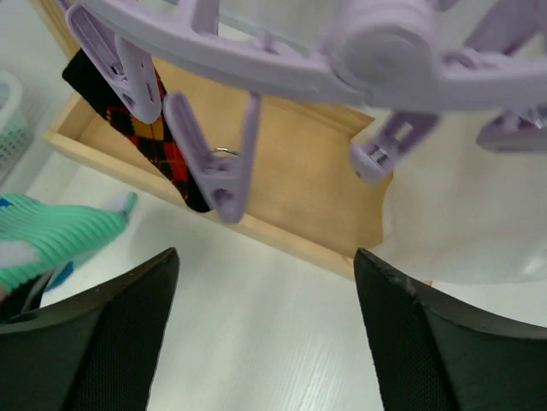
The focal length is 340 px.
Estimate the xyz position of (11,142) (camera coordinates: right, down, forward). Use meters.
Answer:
(-0.353, -0.089, 0.446)

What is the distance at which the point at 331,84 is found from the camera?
86 millimetres

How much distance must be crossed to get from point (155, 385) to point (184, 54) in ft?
1.443

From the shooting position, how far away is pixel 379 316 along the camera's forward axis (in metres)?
0.117

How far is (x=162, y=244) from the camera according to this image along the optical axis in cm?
47.5

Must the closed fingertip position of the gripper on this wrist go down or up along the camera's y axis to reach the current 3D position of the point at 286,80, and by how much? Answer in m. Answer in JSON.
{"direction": "up", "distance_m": 0.054}

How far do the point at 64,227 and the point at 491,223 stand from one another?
0.313 meters

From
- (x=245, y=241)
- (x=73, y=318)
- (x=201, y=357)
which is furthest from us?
(x=245, y=241)

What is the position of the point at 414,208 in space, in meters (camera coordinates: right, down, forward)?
(0.179, 0.000, 0.425)

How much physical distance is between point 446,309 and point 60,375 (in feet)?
0.288

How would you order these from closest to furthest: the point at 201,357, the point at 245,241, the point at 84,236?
the point at 84,236 → the point at 201,357 → the point at 245,241

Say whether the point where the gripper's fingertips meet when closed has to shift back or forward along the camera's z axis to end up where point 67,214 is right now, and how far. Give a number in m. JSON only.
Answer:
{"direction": "forward", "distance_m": 0.065}

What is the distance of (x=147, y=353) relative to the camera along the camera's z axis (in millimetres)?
113

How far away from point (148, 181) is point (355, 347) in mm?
360

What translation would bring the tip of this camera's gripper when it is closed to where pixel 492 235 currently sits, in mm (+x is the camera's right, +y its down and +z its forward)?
(175, 1, 111)

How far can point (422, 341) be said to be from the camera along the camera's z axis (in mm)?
85

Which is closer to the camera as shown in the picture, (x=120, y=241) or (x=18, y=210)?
(x=18, y=210)

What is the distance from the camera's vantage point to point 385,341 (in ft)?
0.367

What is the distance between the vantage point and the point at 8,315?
189 millimetres

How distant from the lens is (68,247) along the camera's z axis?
0.213m

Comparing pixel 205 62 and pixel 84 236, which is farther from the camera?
pixel 84 236

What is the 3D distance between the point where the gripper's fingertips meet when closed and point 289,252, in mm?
332

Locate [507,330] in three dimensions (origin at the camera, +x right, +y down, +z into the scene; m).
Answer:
(0.046, 0.024, 0.065)

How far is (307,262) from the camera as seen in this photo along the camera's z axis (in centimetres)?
48.4

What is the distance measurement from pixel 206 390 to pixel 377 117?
0.450m

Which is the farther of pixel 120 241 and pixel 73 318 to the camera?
pixel 120 241
